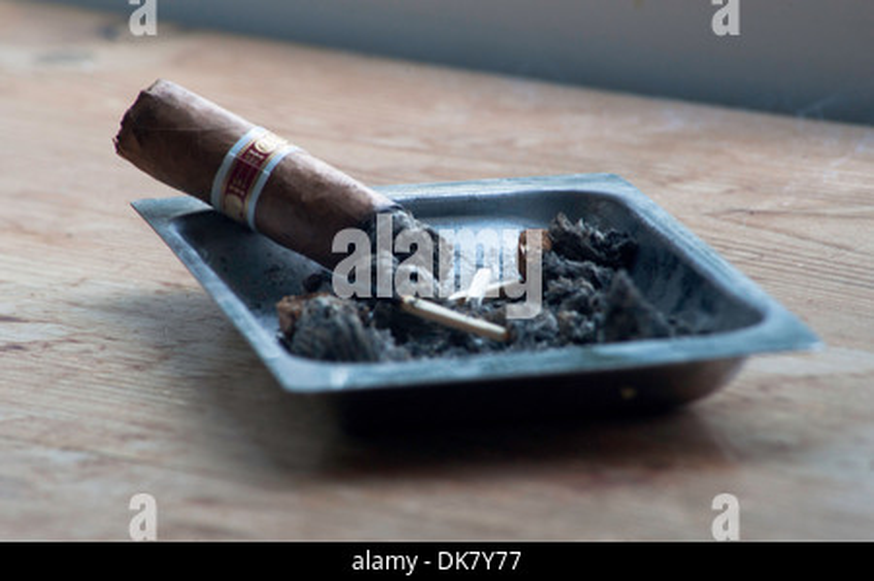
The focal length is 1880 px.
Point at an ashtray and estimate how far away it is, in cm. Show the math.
Location: (502, 374)
Edge pixels: (199, 280), (816, 339)
Size in pixels = √((816 - 199)² + (339 - 280)²) = 620 px
Actual size ≈ 12.0 cm
Distance from the camera = focal length × actual size / size in pixels = 1880 × 12.0 / 620 = 36.4 cm
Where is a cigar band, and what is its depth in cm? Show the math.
Location: (247, 173)
Edge pixels: (224, 212), (270, 133)
Size in pixels = √((270 - 224)² + (212 - 133)²) = 91 px
Actual size ≈ 2.0 cm
Distance from the camera = focal length × actual size / size in pixels = 1880 × 2.0 / 91 = 41.3 cm
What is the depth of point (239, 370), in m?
0.399
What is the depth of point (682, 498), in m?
0.345
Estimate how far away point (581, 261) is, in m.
0.410
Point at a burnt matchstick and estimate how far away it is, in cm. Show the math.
Location: (453, 319)
Edge pixels: (399, 302), (507, 337)
Size in pixels = √((507 - 399)² + (337 - 302)²) = 114 px
Actual size ≈ 2.3 cm
Distance from the camera = focal length × actual size / size in pixels = 1880 × 2.3 / 114 = 37.9 cm
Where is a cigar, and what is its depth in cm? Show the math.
Location: (245, 171)
Edge pixels: (127, 113), (362, 226)
Size in pixels = √((362 - 127)² + (226 - 113)²) = 261 px
Actual size ≈ 5.7 cm
Distance from the camera = focal length × actual size / size in pixels = 1880 × 5.7 / 261 = 41.1 cm
